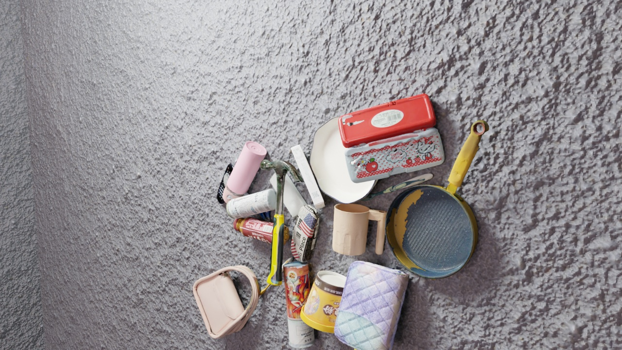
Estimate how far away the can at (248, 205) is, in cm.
124.6
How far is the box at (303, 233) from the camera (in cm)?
116.8
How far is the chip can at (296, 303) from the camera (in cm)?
118.4
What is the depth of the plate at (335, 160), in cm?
104.9
